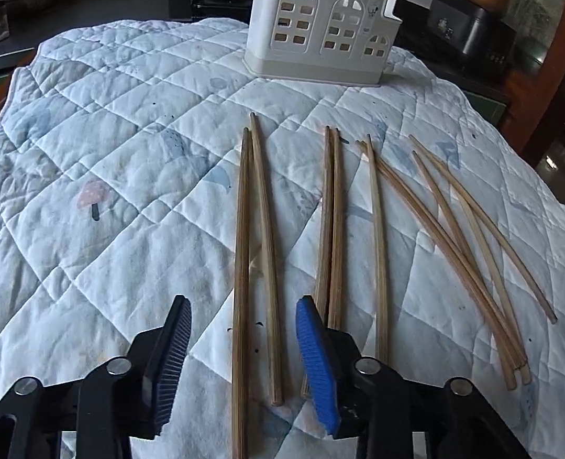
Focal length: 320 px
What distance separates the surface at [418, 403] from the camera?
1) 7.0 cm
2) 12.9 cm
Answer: 1)
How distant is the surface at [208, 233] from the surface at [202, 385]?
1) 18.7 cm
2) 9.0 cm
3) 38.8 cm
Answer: 2)
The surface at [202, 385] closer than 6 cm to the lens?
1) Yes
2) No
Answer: 2)
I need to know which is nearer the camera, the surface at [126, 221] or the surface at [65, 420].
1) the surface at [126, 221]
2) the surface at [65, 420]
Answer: 2)
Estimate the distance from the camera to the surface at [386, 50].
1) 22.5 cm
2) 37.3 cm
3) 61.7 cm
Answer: 2)
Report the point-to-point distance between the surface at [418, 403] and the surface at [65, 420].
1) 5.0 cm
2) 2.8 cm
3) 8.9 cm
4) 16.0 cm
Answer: 3)
